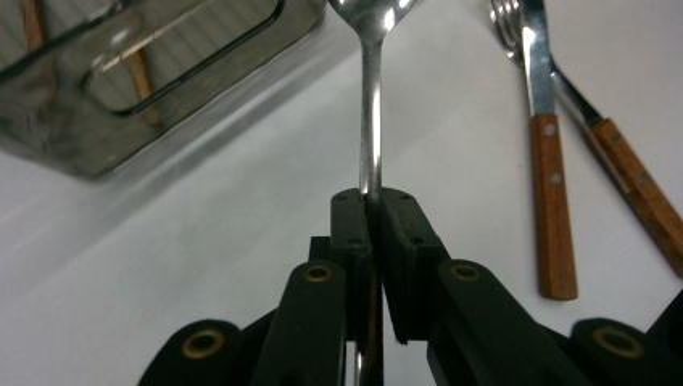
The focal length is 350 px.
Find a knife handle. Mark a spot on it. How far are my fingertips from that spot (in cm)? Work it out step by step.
Where the fingertips would meet: pixel (371, 216), depth ≈ 11.4 cm
Knife handle: pixel (558, 285), depth ≈ 17.4 cm
Forward = object depth - fingertip depth = 17.4 - 11.4 = 6.0 cm
Right of the fingertips ≈ 9.9 cm
Down from the fingertips ≈ 3.9 cm
Total distance = √(forward² + right² + down²) = √(6.0² + 9.9² + 3.9²) = 12.2 cm
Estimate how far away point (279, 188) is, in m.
0.174
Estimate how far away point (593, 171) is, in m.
0.201
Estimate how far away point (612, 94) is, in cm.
21.3
